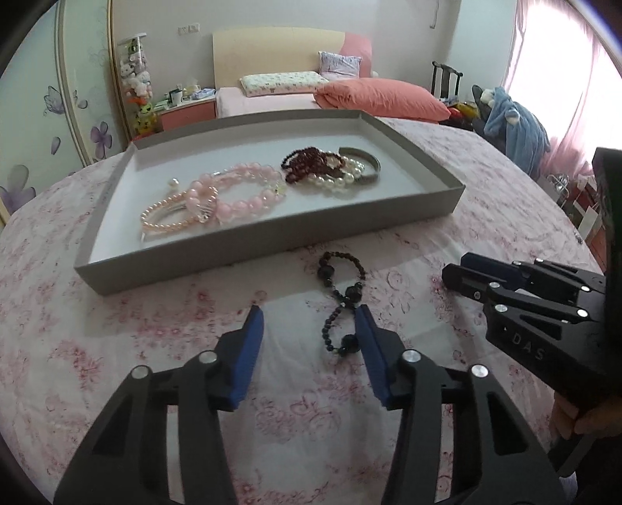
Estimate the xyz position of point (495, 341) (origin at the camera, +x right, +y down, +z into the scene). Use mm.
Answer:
(83, 40, 78)

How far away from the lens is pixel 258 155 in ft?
0.816

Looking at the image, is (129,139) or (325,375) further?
(129,139)

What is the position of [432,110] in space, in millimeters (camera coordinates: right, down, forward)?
(697, -821, 1055)

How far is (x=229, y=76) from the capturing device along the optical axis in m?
1.498

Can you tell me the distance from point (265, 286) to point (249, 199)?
73 millimetres

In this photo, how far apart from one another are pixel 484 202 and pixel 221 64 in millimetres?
2104

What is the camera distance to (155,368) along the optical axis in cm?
10.4

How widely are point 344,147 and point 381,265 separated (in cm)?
15.8

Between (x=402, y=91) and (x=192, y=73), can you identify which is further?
(x=192, y=73)

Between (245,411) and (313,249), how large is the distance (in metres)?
0.113

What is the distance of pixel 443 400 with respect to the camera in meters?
0.062

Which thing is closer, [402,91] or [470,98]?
[402,91]

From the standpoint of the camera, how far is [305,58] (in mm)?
1583

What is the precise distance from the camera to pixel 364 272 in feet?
0.500

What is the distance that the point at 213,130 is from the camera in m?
0.255

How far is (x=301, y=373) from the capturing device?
0.373ft
